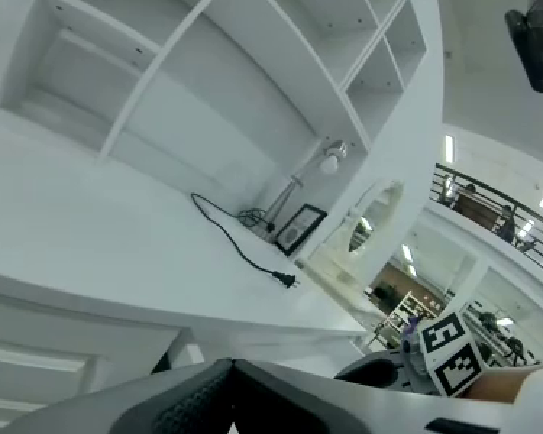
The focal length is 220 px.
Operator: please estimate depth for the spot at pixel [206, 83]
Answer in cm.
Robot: 62.5 centimetres
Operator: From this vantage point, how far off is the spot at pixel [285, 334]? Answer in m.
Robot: 0.274 metres
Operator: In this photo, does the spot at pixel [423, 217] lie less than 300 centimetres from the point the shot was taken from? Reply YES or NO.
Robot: NO
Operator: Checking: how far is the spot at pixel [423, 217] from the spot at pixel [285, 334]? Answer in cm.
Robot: 452.7 centimetres
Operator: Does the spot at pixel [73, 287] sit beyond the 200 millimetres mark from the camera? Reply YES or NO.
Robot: NO
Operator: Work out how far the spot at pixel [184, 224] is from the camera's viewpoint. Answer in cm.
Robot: 37.6 centimetres
